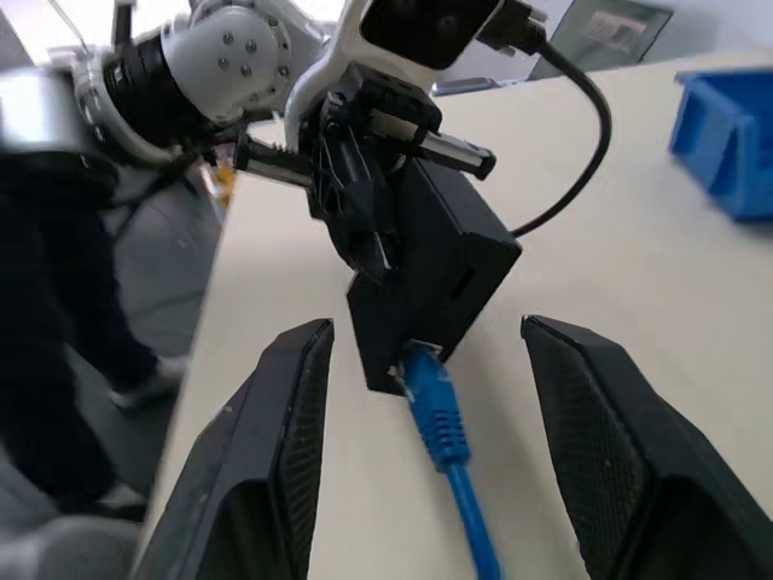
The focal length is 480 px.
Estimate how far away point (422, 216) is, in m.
0.131
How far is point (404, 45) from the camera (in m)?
0.166
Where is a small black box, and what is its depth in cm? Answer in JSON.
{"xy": [460, 253], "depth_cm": 11.4}
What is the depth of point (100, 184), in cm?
26.4
